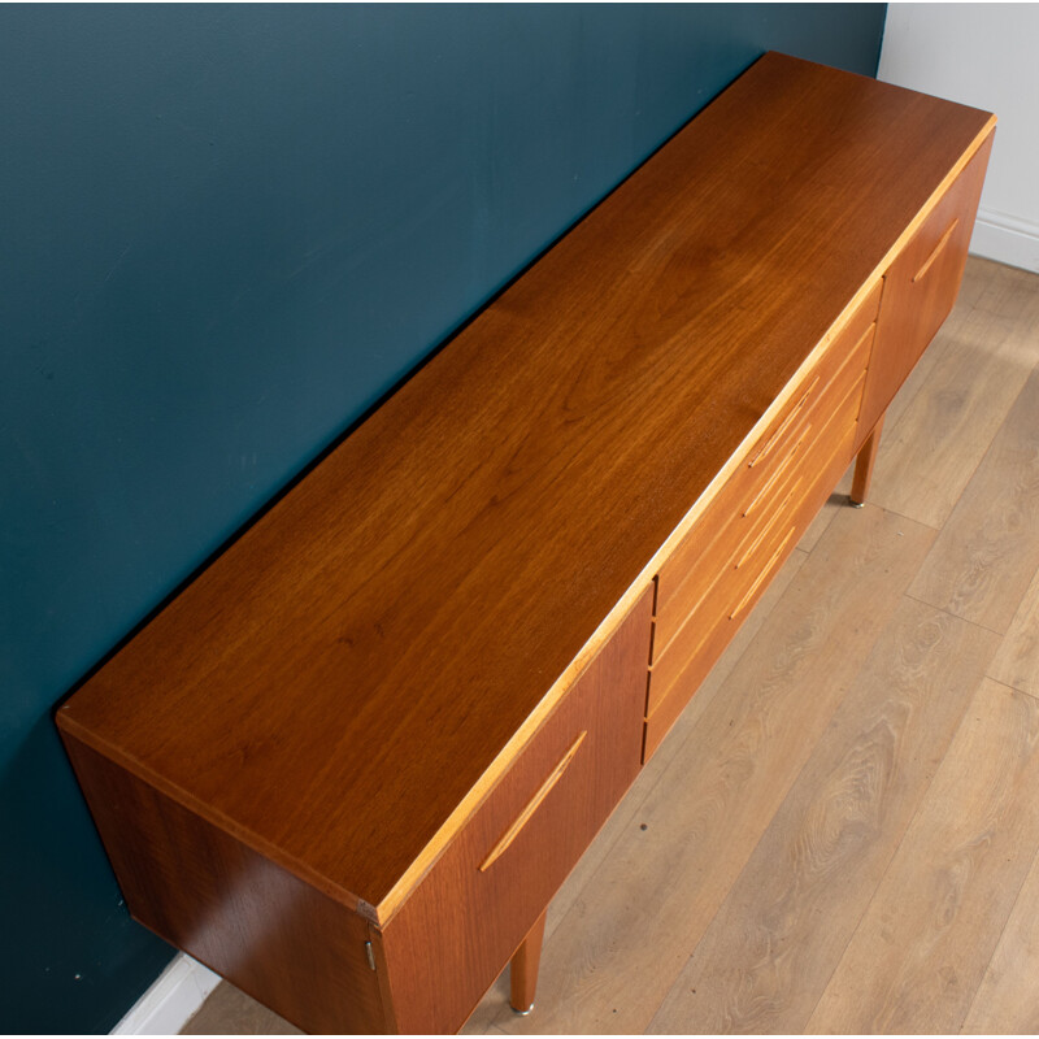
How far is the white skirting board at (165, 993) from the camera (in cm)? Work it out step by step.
Edge pixels: (189, 956), (120, 1035)
Actual span ≈ 13.7 cm
Span in the image = sqrt((189 - 120)^2 + (1035 - 956)^2) = 105 px
Focal length ≈ 1270 px
Distance = focal length * actual span / span in the image = 1270 * 13.7 / 105 = 165.7 cm
